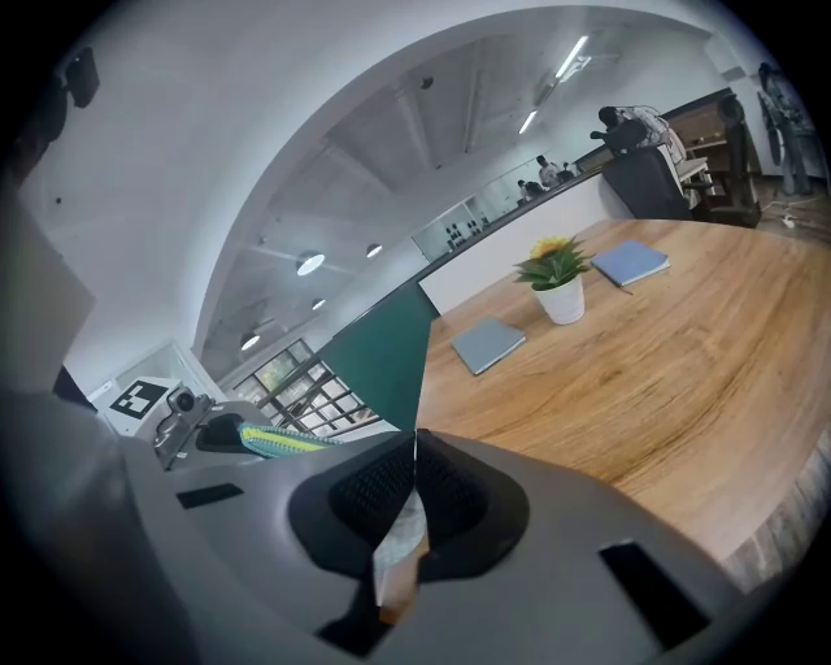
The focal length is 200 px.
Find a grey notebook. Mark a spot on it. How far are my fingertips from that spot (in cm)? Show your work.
Where the fingertips would meet: pixel (405, 424), depth ~ 10.7 cm
Grey notebook: pixel (488, 340), depth ~ 50.0 cm
Forward = object depth - fingertip depth = 50.0 - 10.7 = 39.3 cm
Right of the fingertips ~ 19.4 cm
Down from the fingertips ~ -2.9 cm
Straight-line distance = sqrt(forward**2 + right**2 + down**2) = sqrt(39.3**2 + 19.4**2 + (-2.9)**2) = 43.9 cm
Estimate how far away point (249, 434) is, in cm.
10.2
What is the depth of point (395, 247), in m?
5.061
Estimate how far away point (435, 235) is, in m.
5.245
